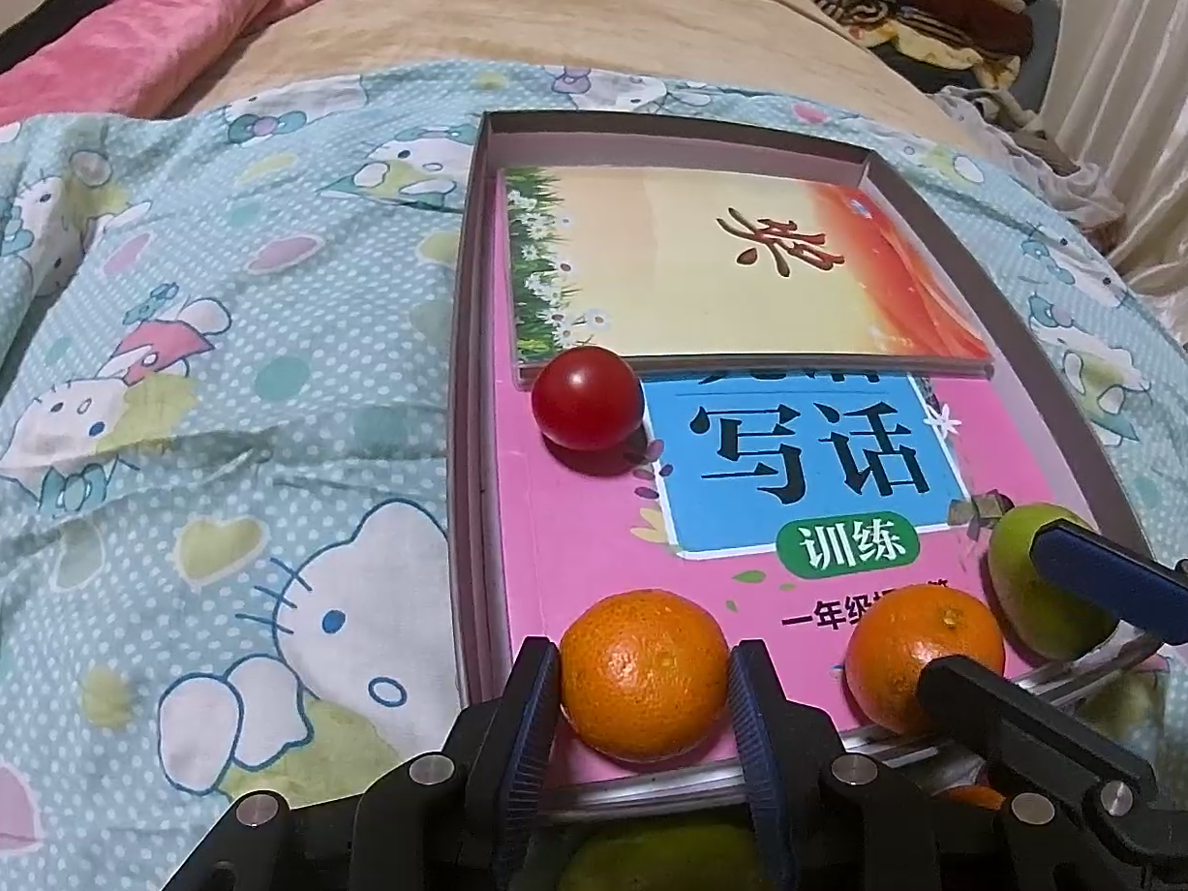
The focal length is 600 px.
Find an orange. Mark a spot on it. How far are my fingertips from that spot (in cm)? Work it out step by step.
Where the fingertips would meet: at (648, 659), depth ≈ 13.1 cm
Orange: at (642, 677), depth ≈ 11.4 cm
Forward = object depth - fingertip depth = 11.4 - 13.1 = -1.7 cm
Right of the fingertips ≈ -0.1 cm
Down from the fingertips ≈ -0.1 cm
Straight-line distance = sqrt(forward^2 + right^2 + down^2) = sqrt((-1.7)^2 + (-0.1)^2 + (-0.1)^2) = 1.7 cm
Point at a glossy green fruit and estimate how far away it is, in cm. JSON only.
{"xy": [1050, 620], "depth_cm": 14.6}
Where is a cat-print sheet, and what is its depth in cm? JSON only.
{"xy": [168, 345], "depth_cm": 16.2}
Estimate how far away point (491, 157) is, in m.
0.245
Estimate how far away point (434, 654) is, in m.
0.141
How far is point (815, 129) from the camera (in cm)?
36.1
